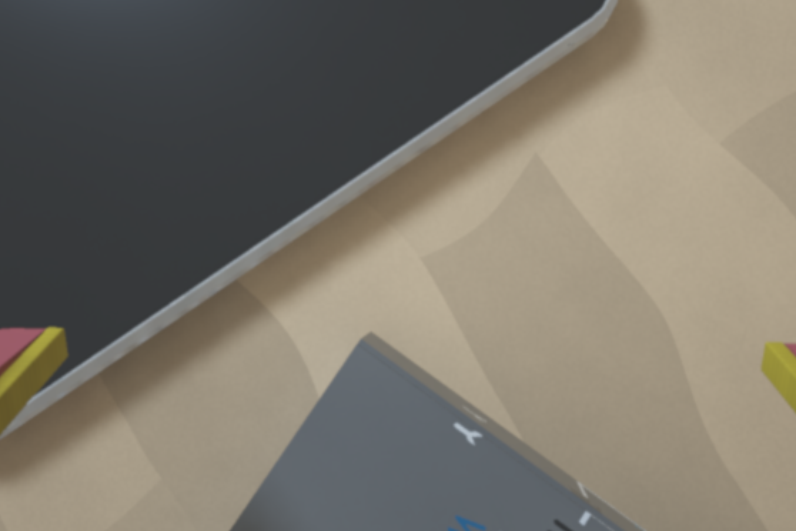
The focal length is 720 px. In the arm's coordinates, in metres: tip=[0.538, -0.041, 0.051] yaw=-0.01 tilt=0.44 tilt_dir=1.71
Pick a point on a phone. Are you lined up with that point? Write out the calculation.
Phone: pixel (226, 66)
Going straight down, the gripper lands at: (425, 326)
Gap right in the picture ~ -0.038 m
Gap up in the picture ~ 0.049 m
Picture right, in the arm's axes = (cos(yaw), sin(yaw)) = (cos(-0.01), sin(-0.01)) = (1.000, -0.010)
Picture up, in the arm's axes = (-sin(yaw), cos(yaw)) = (0.010, 1.000)
Move = gap right * picture right + gap up * picture up = -0.038 * (1.000, -0.010) + 0.049 * (0.010, 1.000) = (-0.038, 0.049) m
Target = tip + move = (0.538, -0.041) + (-0.038, 0.049) = (0.500, 0.008) m
Length of the move = sqrt((-0.038)**2 + 0.049**2) = 0.062 m
Lined up (within 0.02 m)? 0.062 >= 0.02, so no
